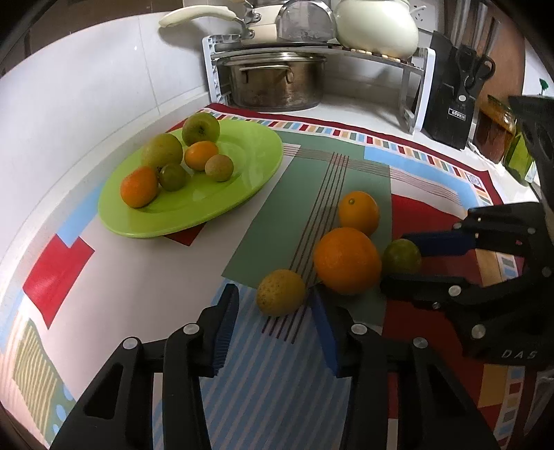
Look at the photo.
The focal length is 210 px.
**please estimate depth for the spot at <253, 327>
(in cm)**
Estimated at 11.6 cm.

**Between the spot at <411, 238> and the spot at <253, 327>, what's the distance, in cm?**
Around 12.1 cm.

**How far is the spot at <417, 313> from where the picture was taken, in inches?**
Approximately 4.4 in.

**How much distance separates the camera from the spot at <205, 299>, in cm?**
About 12.8 cm.

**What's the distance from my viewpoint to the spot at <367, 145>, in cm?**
Around 24.9 cm.

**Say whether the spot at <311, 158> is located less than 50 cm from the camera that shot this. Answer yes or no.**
Yes

